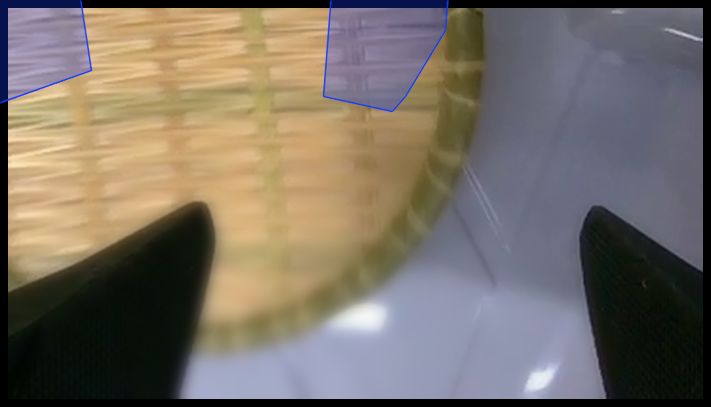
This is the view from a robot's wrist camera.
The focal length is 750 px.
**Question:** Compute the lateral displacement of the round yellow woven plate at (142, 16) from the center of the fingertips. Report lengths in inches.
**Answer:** Left: 2.7 in.

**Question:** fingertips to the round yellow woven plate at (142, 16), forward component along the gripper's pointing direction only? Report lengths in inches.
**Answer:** Around 2.5 in.

